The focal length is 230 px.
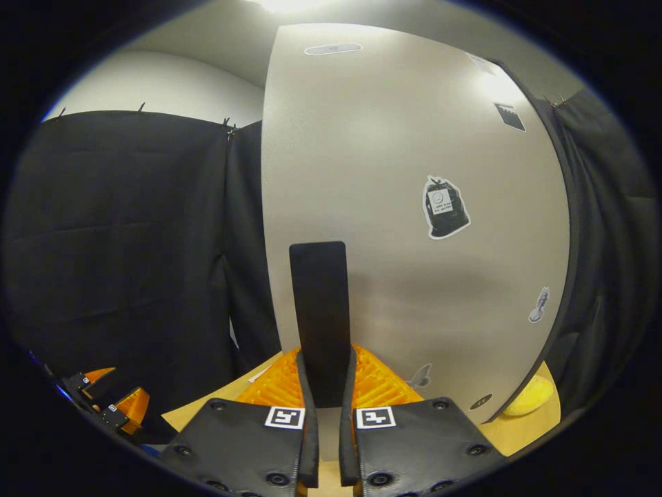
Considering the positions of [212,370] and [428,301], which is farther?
[212,370]

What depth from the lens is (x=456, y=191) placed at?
14.2cm

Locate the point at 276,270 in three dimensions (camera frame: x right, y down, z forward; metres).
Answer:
(-0.045, 0.020, 0.177)

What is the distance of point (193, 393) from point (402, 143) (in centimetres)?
128.0

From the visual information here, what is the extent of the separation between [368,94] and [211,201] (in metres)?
0.928

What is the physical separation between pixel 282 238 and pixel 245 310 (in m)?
0.896

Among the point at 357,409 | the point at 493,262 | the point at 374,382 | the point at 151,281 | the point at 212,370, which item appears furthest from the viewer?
the point at 212,370

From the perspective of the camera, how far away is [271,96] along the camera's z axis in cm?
17.6

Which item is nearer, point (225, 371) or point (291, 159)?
point (291, 159)

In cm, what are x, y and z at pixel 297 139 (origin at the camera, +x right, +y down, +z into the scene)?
(-2.9, -10.8, 17.2)

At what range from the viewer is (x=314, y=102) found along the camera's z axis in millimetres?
167

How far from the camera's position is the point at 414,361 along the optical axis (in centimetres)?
15.1

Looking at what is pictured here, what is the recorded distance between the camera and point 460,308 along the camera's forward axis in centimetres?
14.2

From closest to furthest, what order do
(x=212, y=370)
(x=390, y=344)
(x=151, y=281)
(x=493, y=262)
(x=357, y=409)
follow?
1. (x=357, y=409)
2. (x=493, y=262)
3. (x=390, y=344)
4. (x=151, y=281)
5. (x=212, y=370)

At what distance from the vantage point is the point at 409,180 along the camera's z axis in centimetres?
15.1

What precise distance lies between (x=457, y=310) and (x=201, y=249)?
973mm

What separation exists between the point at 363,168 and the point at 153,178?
38.53 inches

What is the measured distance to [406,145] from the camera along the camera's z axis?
0.493 feet

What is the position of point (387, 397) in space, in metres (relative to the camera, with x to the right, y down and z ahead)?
(0.026, 0.078, 0.079)

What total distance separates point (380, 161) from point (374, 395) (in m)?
0.172

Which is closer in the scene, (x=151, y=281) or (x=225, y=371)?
(x=151, y=281)

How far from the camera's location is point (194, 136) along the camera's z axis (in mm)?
796

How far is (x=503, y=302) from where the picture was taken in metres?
0.132
